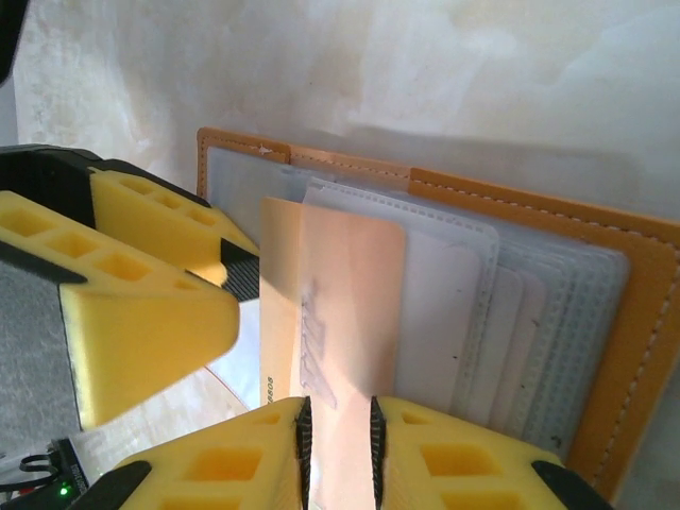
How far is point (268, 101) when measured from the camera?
140 mm

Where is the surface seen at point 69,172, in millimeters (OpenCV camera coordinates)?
(-85, -27, 130)

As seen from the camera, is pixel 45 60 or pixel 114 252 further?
pixel 45 60

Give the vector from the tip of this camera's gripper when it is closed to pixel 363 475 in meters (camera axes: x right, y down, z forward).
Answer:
(0.005, 0.020, 0.012)

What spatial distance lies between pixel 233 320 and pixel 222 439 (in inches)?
1.61

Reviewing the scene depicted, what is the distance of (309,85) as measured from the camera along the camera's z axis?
0.410 feet

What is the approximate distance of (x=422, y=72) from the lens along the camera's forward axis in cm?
9.8

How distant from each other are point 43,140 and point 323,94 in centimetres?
36.9

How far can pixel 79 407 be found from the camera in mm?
89

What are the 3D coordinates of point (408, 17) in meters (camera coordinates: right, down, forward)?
(0.016, -0.058, 0.099)

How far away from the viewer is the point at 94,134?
27.2 cm

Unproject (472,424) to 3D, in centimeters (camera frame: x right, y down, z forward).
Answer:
(2.4, 3.0, 7.5)

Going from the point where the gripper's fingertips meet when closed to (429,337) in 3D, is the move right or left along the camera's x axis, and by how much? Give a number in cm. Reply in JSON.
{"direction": "right", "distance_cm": 1.8}

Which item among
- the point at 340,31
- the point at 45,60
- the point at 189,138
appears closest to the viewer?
the point at 340,31

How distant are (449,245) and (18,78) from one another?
50.8 centimetres

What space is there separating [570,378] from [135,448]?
0.314m

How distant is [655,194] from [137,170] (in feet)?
0.495

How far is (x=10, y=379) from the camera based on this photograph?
87 mm

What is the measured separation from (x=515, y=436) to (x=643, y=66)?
68 mm

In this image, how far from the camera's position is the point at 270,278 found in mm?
125

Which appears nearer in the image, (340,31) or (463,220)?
(463,220)

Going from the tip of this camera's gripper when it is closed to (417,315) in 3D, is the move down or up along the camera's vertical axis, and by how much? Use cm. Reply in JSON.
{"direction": "up", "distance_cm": 2.4}

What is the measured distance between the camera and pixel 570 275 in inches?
2.71

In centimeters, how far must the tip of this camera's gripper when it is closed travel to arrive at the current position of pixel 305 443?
1.0

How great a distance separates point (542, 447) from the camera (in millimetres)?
76

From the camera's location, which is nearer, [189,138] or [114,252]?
[114,252]

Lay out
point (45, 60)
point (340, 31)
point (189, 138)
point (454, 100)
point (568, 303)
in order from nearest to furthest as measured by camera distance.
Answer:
point (568, 303) < point (454, 100) < point (340, 31) < point (189, 138) < point (45, 60)
